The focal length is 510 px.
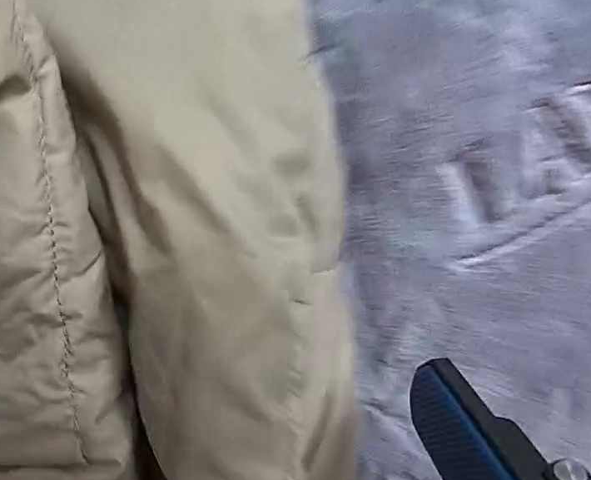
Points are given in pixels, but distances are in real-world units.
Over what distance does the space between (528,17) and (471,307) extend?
0.09 metres

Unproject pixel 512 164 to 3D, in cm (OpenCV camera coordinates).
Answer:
(6.7, -2.2, 14.5)

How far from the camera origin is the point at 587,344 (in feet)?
0.45

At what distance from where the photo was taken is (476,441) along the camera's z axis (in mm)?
84

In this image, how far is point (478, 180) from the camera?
0.15 m

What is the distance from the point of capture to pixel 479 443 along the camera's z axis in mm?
83

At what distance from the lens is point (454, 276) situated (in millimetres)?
155

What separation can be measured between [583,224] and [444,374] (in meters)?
0.07

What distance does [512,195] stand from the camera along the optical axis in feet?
0.48

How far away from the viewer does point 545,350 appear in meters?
0.14

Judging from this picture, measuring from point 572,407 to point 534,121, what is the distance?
0.290ft

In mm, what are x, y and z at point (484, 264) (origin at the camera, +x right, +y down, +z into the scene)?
(59, 8, 151)

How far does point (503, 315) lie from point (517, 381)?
22mm

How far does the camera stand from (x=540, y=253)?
0.14 m

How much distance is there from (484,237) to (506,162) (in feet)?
0.08

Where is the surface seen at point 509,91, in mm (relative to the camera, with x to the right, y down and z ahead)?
(68, -44, 143)

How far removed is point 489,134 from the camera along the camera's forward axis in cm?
14.7
